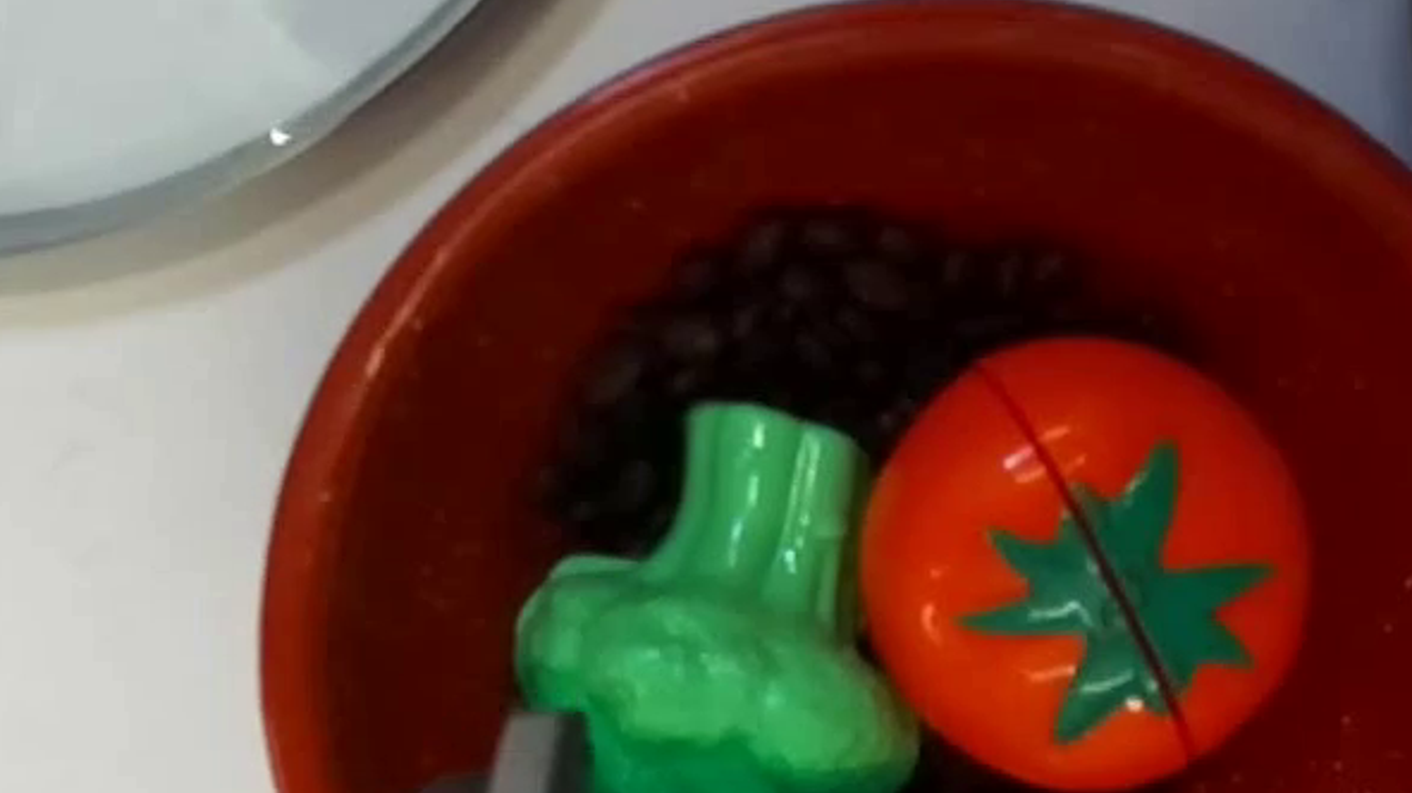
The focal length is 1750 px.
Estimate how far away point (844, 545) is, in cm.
22.3
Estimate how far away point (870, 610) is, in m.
0.22
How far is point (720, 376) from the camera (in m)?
0.23
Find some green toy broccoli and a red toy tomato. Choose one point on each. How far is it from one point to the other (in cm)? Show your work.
Green toy broccoli: pixel (691, 641), depth ≈ 21.5 cm
Red toy tomato: pixel (1083, 562), depth ≈ 20.6 cm
Offset across the image ≈ 4.7 cm
Depth offset = 21.5 - 20.6 = 0.9 cm
Straight-line distance = √(offset across the image² + depth offset²) = √(4.7² + 0.9²) = 4.8 cm
